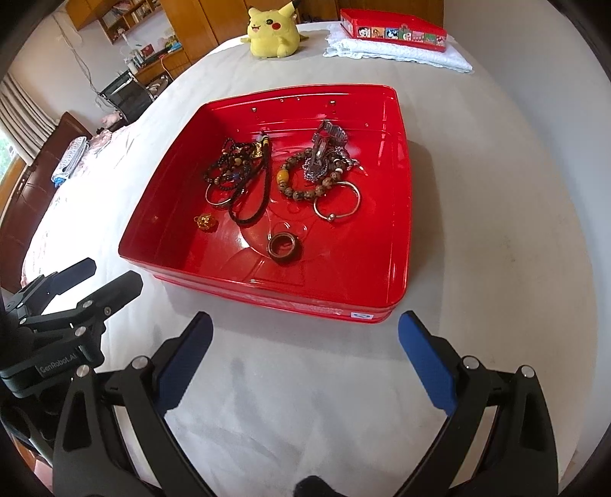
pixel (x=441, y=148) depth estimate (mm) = 234
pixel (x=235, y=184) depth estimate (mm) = 255
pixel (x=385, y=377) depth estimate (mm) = 156
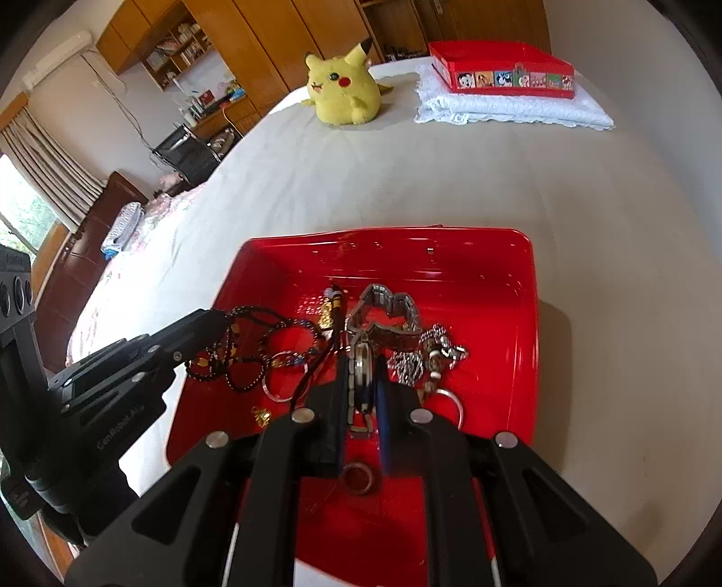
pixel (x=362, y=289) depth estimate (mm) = 255
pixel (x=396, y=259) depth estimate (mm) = 220
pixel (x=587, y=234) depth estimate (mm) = 199
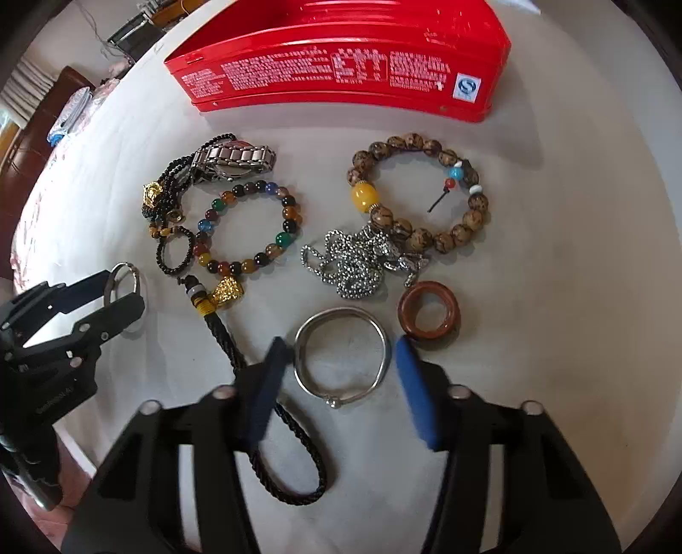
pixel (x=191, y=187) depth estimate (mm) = 170
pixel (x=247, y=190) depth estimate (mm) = 157
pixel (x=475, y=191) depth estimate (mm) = 139
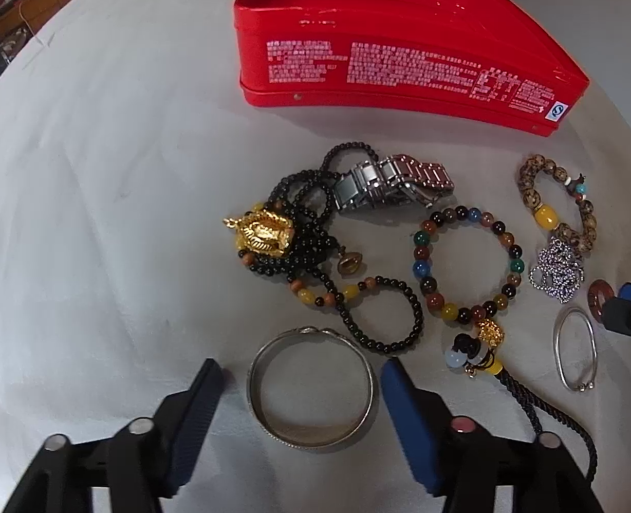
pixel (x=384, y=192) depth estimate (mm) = 142
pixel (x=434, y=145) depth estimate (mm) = 174
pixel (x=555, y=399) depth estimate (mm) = 118
